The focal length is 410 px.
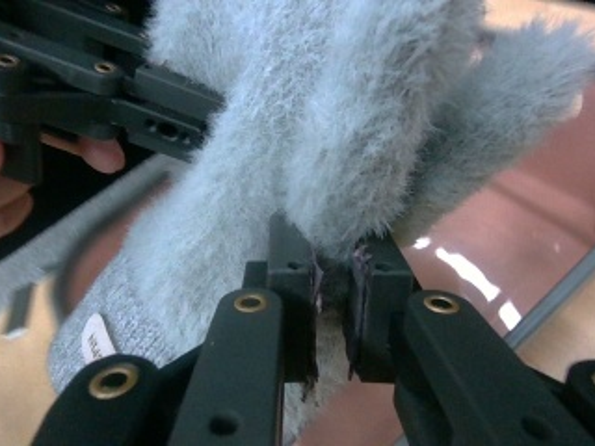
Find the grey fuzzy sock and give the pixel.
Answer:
(168, 279)

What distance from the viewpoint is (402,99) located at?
0.08m

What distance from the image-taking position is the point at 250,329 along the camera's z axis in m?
0.06

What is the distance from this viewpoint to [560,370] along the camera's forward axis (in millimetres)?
195

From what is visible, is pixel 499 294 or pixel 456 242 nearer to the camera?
pixel 499 294

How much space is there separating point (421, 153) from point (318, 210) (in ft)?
0.09

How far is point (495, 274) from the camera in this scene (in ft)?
0.75

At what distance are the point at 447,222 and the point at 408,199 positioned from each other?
0.582 feet

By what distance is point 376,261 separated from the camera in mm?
79

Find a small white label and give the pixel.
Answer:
(97, 341)

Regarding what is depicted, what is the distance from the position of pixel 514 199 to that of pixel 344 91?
0.691 feet

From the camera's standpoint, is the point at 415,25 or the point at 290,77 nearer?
the point at 415,25

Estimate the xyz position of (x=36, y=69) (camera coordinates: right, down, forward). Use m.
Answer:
(-0.081, -0.047, 0.121)

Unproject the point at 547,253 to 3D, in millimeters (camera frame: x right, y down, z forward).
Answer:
(137, 17, 226)

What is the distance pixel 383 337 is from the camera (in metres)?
0.08

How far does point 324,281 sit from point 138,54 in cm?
10.5

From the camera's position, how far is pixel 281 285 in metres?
0.08

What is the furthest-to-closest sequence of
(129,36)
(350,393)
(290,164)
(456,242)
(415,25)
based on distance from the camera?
(456,242) > (350,393) > (129,36) > (290,164) > (415,25)

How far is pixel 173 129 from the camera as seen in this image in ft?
0.43
